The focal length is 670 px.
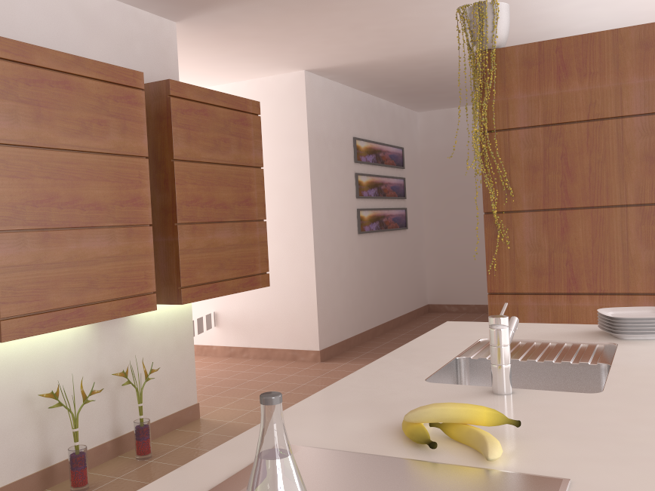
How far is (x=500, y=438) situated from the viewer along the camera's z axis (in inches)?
47.6

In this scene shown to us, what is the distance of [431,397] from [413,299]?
21.3ft

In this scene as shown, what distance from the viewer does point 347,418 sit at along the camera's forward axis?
4.50ft

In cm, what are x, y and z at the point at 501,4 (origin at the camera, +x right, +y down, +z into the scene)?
(84, -116, 323)

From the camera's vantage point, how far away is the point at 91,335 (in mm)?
3452

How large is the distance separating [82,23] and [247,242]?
1.55m

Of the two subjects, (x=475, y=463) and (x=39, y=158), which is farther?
(x=39, y=158)

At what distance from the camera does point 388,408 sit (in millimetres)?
1431

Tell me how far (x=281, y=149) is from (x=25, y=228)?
333 cm

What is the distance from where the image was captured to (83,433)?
3.39 m

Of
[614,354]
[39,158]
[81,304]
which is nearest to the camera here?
[614,354]

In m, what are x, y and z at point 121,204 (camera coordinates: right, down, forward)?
(-0.98, -0.20, 3.16)

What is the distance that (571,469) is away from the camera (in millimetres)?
1052

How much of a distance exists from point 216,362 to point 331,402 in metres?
4.61

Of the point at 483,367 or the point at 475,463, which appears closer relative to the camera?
the point at 475,463

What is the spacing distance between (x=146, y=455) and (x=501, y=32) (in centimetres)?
280

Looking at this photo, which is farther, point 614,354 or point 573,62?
point 573,62

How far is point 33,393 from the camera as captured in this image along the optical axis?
3.12 meters

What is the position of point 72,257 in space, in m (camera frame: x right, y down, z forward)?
(-1.11, 0.05, 2.88)

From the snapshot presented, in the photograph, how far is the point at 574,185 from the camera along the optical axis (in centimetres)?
315

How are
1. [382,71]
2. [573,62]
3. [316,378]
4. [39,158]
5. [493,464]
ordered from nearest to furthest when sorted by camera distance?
[493,464]
[39,158]
[573,62]
[316,378]
[382,71]

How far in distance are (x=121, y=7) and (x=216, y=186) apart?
1137mm

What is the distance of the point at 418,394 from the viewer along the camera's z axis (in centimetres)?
153
